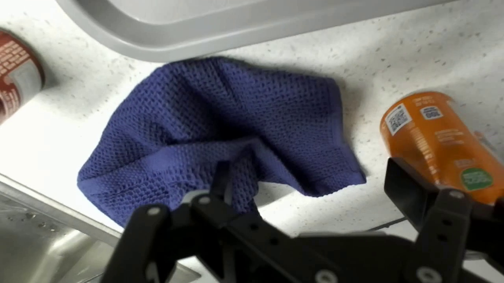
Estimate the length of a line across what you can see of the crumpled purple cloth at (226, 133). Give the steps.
Real size ~ 20.5 cm
Edges: (93, 151), (342, 119)
Size in the image = sqrt((342 - 93)**2 + (151 - 119)**2) = 251 px
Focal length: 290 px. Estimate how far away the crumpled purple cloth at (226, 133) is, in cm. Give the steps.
Depth = focal length * real size / size in the image = 290 * 20.5 / 251 = 23.7 cm
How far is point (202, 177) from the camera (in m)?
0.20
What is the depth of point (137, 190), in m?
0.26
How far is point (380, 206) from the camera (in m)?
0.31
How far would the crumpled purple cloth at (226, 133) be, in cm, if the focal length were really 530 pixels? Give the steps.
Depth = focal length * real size / size in the image = 530 * 20.5 / 251 = 43.3 cm
